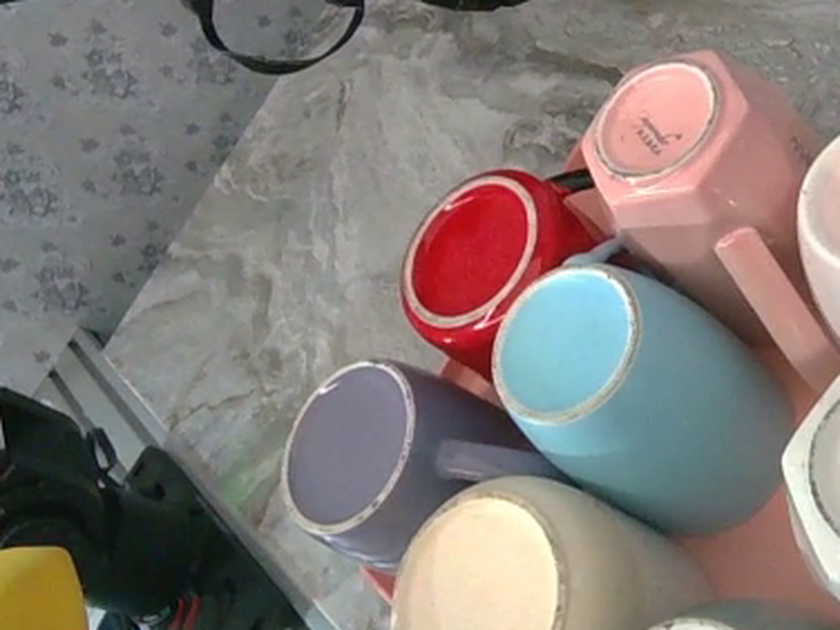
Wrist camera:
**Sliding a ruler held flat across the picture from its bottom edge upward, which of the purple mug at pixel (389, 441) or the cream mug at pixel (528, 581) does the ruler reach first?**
The cream mug.

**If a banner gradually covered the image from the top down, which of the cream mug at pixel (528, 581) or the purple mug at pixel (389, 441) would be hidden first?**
The purple mug.

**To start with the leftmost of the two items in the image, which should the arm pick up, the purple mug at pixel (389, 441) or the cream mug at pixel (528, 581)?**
The purple mug.

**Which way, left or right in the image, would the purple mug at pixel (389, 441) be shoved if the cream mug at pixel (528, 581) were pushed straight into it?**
Left.

